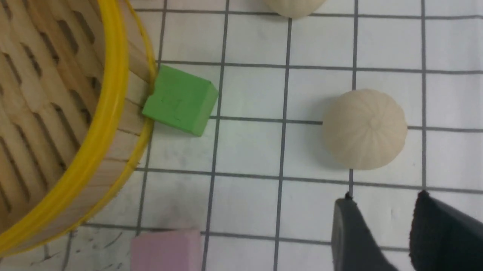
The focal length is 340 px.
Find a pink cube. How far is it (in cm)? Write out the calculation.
Location: (165, 251)
Endpoints: (130, 250), (200, 250)
Size in the image = 200 - 130 = 70 px
Actual size ≈ 4.4 cm
Distance from the camera = focal length * actual size / size in the image = 340 * 4.4 / 70 = 21.4 cm
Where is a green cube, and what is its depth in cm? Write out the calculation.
Location: (180, 104)
Endpoints: (154, 90), (211, 111)
Size in the image = sqrt((211 - 154)^2 + (111 - 90)^2) = 61 px
Actual size ≈ 4.2 cm
Distance from the camera = focal length * actual size / size in the image = 340 * 4.2 / 61 = 23.4 cm
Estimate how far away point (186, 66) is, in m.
0.259
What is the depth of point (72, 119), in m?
0.228
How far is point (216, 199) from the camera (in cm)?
24.2
